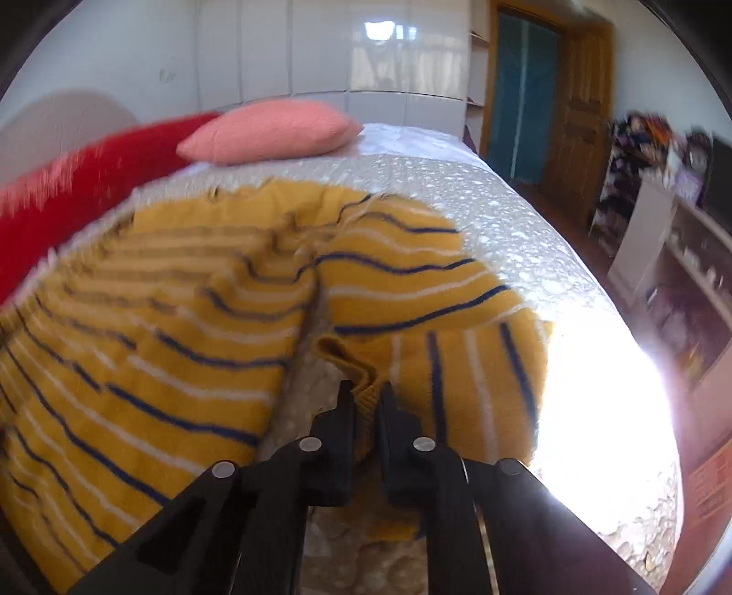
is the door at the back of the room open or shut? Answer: The door is standing open.
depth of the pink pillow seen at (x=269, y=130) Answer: 0.506m
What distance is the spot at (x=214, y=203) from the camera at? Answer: 0.363m
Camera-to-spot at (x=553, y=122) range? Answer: 1.947m
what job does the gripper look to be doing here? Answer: Folding a striped sweater on a bed
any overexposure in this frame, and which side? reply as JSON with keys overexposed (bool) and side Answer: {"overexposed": true, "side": "right"}
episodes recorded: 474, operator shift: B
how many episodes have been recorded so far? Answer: 474 episodes
